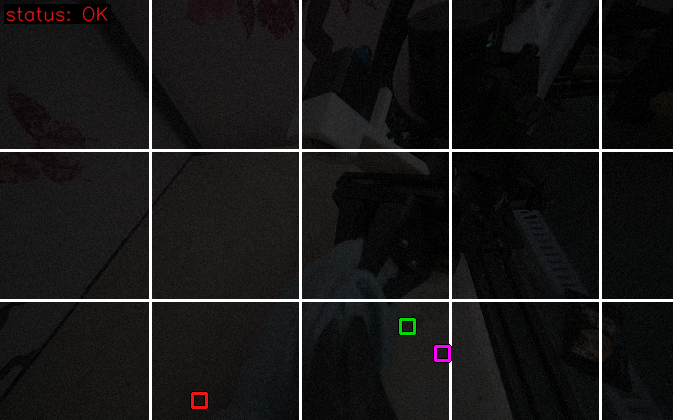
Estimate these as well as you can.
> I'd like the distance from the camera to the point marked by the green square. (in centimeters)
32.1 centimetres
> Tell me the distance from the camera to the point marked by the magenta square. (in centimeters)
29.5 centimetres
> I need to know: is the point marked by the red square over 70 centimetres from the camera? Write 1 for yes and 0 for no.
0
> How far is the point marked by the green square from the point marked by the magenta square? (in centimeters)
4.8 centimetres
